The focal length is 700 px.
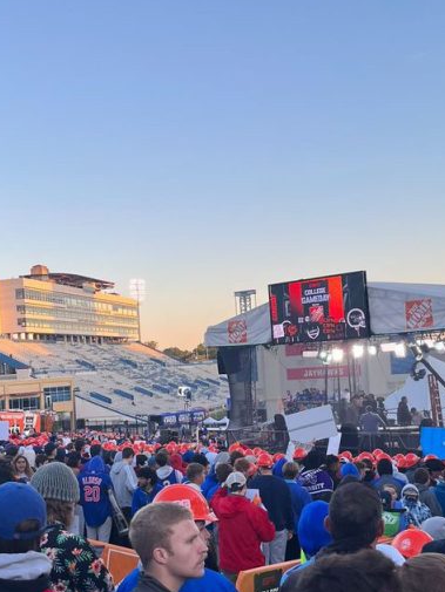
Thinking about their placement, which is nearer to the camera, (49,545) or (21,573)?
(21,573)

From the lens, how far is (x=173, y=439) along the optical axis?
2090cm

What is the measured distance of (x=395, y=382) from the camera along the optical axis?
32140mm

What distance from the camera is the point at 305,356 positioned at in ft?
101

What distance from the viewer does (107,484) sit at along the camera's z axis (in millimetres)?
8905

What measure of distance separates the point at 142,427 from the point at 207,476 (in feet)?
85.2

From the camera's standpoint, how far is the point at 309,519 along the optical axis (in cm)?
456

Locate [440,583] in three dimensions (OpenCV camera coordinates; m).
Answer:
(0.70, 0.92, 2.23)

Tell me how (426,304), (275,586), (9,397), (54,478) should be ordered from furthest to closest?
1. (9,397)
2. (426,304)
3. (275,586)
4. (54,478)

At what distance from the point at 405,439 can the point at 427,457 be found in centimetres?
972

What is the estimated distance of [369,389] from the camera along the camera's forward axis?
101ft

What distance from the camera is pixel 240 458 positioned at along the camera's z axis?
8.19 meters

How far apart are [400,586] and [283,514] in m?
5.11

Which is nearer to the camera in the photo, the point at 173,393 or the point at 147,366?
the point at 173,393

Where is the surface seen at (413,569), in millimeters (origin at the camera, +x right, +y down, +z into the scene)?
(631, 904, 2296)

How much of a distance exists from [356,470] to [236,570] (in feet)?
11.5

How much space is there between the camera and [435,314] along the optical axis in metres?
17.6

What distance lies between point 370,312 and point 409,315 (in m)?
1.08

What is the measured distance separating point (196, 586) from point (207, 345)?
19156mm

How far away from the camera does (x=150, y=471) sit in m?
9.19

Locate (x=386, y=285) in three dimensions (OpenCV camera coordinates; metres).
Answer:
(4.36, -0.23, 19.29)

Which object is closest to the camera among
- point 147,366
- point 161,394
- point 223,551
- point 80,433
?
point 223,551

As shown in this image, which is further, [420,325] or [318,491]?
[420,325]
